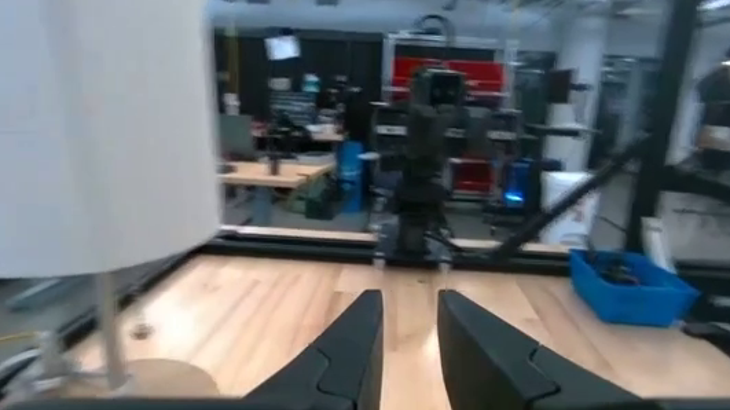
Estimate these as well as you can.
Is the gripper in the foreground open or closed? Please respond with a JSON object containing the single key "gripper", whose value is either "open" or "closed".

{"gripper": "open"}

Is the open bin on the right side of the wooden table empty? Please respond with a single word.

No

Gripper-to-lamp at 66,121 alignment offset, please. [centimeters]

left 15.5 cm; up 3.5 cm

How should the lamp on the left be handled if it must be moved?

Grasp the lamp by its slender stem or base and keep it upright, avoiding pressure on the shade.

